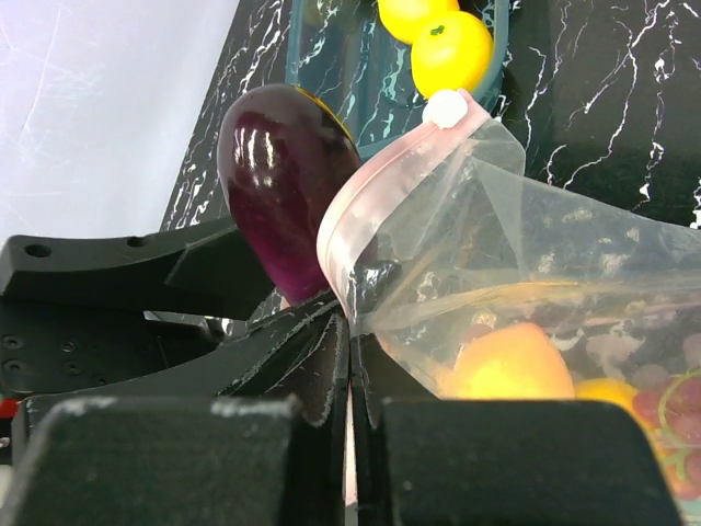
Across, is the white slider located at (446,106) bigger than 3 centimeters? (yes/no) No.
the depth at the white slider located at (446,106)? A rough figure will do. Approximately 16 centimeters.
